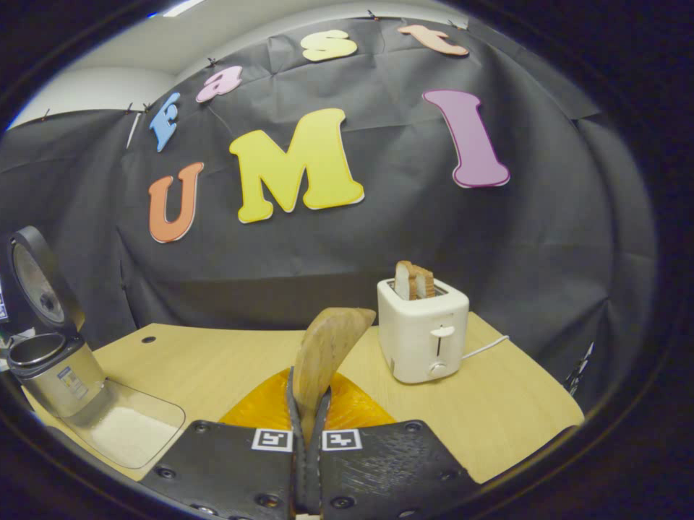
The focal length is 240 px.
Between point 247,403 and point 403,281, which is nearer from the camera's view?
point 247,403

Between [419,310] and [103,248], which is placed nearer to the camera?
[419,310]

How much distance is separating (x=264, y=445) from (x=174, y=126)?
48.18 inches

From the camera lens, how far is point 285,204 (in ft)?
1.91

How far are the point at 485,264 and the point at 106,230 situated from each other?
149.7cm

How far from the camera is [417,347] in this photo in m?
0.32

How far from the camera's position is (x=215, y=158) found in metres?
0.64

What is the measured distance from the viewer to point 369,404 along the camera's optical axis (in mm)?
91

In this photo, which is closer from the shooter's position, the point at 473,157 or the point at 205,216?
the point at 473,157

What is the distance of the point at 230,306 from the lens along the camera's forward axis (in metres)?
0.66

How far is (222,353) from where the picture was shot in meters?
0.48

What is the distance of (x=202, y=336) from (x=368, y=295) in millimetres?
511

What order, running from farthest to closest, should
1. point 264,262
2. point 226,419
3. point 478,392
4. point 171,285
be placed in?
point 171,285 → point 264,262 → point 478,392 → point 226,419

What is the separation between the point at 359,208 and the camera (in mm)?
538

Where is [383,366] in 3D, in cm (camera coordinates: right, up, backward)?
(7.8, -22.5, -40.8)

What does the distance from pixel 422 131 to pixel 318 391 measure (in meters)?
0.59

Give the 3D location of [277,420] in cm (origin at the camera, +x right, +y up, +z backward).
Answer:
(-2.5, -7.4, -7.3)

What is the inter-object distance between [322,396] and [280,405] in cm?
2.1

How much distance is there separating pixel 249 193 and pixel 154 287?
2.018ft

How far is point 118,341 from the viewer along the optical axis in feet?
1.64

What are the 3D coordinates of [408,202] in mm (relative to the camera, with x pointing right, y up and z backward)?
(141, 146, -508)

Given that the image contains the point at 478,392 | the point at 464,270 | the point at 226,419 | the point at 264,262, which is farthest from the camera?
the point at 264,262

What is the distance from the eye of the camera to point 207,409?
10.54 inches
